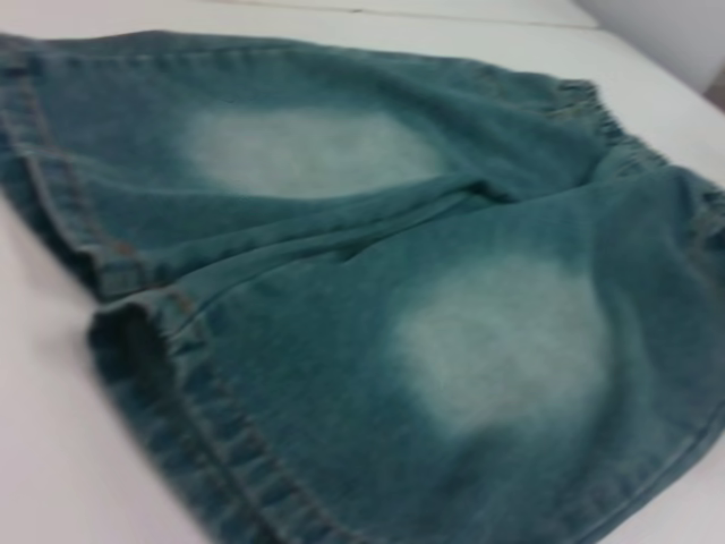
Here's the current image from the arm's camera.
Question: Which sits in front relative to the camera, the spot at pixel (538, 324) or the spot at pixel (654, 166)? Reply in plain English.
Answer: When the spot at pixel (538, 324) and the spot at pixel (654, 166) are compared by distance to the camera, the closer is the spot at pixel (538, 324).

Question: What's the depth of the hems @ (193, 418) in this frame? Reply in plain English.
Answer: Measured from the camera, the hems @ (193, 418) is 239 mm away.

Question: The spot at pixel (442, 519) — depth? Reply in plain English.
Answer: The spot at pixel (442, 519) appears at a camera distance of 253 mm.

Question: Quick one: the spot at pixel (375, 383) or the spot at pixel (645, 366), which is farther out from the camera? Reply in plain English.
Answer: Of the spot at pixel (645, 366) and the spot at pixel (375, 383), the camera is farther from the spot at pixel (645, 366).

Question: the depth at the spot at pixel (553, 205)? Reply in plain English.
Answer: In this image, the depth of the spot at pixel (553, 205) is roughly 418 mm.

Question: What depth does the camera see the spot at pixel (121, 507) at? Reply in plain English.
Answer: The spot at pixel (121, 507) appears at a camera distance of 215 mm.

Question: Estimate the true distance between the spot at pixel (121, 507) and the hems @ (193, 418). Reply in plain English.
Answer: The distance from the spot at pixel (121, 507) to the hems @ (193, 418) is 37 mm.

